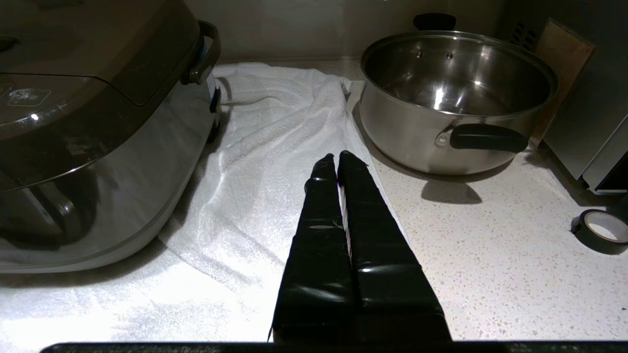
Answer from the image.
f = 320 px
<question>The spot at (193, 189) is how far from the camera? In cm, please.</question>
<answer>Close to 40.6 centimetres.</answer>
<question>Find the distance between the cooker at (98, 122) and the camera. In cm, please.</question>
<answer>It's roughly 23.0 centimetres from the lens.</answer>
<question>Can you tell how far the white towel at (275, 127) is from the camera? In cm, please.</question>
<answer>The depth is 50.1 centimetres.</answer>
<question>does the steel pan at (456, 98) exceed 70 centimetres in distance from the camera</question>
<answer>no</answer>
